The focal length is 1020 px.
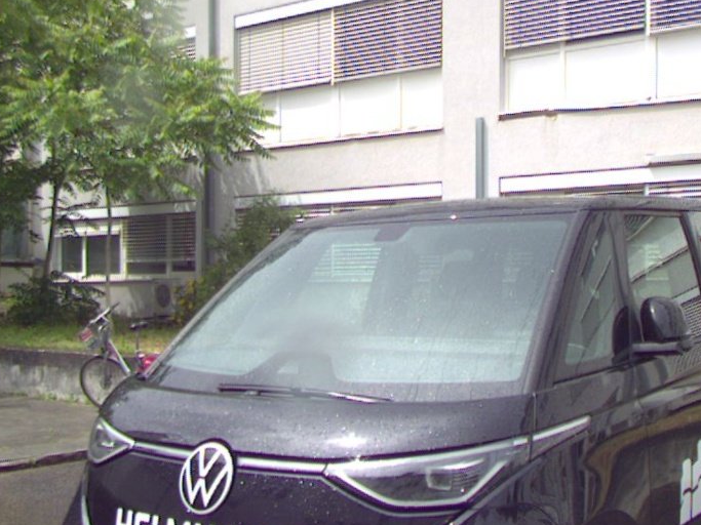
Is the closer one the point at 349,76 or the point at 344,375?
the point at 344,375

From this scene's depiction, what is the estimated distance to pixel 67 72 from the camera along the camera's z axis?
42.3 feet

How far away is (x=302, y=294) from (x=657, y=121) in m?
10.1

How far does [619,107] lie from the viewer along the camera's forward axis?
1364 centimetres

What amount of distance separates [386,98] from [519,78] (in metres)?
2.31

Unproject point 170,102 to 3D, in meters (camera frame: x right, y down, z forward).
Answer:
(-2.33, -1.98, 13.08)

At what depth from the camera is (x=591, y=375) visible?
3.12 metres

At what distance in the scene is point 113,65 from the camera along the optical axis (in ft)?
46.5

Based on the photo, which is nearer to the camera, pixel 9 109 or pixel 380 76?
pixel 9 109

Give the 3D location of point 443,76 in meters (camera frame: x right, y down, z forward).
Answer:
(1.38, -2.66, 15.26)

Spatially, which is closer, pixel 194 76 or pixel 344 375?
pixel 344 375

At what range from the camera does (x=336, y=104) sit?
54.7 ft

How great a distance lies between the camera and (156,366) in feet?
13.0

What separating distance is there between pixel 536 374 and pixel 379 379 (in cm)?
47

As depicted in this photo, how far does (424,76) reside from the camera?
15.7 meters

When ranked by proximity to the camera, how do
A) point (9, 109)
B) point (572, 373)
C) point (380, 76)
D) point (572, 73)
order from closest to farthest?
point (572, 373) → point (9, 109) → point (572, 73) → point (380, 76)

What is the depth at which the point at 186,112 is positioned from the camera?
13523 mm

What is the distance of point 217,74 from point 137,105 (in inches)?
52.5

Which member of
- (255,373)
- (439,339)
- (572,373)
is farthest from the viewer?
(439,339)

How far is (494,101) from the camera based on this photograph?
14764mm

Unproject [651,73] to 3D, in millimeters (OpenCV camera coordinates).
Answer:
(3930, -2380, 13564)

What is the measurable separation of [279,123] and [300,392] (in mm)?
11816

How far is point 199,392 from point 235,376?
14cm
